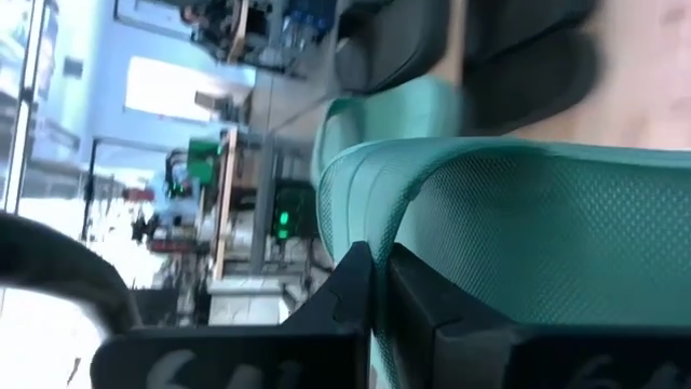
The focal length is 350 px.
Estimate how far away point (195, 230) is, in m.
3.408
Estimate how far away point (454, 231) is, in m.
0.133
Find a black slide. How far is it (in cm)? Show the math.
Pixel: (538, 79)
Edge pixels: (513, 52), (541, 119)
Apparent size = √((541 − 513)² + (119 − 52)²) = 73 px
Real size ≈ 8.1 cm
Depth = focal length × real size ÷ apparent size = 350 × 8.1 ÷ 73 = 38.8 cm
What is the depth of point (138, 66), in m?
3.613
